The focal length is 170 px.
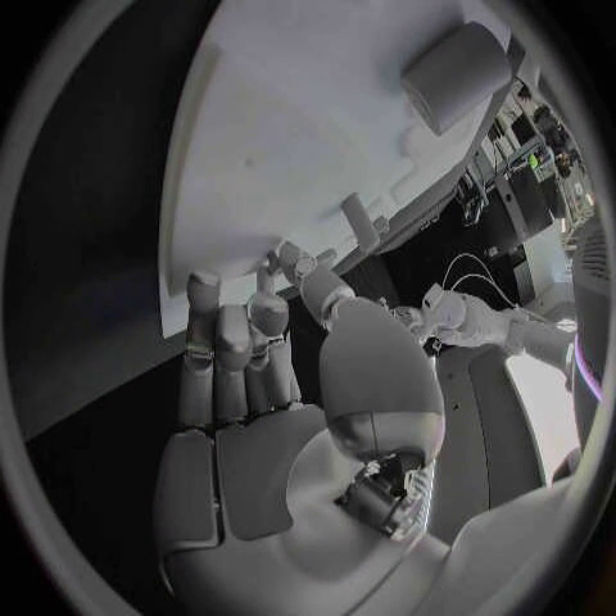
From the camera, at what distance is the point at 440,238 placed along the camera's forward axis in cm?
238.5

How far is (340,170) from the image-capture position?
100mm

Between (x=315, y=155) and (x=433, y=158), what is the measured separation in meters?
0.188

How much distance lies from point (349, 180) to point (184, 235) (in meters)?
0.118

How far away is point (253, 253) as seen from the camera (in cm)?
13.1

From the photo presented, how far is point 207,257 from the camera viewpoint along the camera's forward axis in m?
0.093

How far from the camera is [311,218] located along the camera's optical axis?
0.461 feet

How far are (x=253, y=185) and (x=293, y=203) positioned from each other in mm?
39

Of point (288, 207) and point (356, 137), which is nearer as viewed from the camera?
point (356, 137)

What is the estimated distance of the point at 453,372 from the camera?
211.2 cm

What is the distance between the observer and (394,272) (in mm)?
3162

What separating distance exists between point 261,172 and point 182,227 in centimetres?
4.1

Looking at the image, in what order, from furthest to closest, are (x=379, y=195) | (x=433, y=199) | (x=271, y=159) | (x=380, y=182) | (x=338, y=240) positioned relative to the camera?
(x=433, y=199) > (x=338, y=240) > (x=379, y=195) > (x=380, y=182) > (x=271, y=159)

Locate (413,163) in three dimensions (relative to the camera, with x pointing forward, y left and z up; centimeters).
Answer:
(14.4, -12.4, 12.8)

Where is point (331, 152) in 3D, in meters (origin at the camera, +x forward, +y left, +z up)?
(0.081, -0.016, 0.069)

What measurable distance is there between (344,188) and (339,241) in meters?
0.147

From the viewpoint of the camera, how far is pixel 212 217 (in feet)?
0.234

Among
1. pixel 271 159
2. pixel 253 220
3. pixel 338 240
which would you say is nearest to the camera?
pixel 271 159

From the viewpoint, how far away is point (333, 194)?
0.408ft

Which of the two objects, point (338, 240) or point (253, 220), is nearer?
point (253, 220)

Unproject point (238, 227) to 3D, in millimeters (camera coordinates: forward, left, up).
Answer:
(91, 37, 36)

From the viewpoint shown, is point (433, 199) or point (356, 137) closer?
point (356, 137)
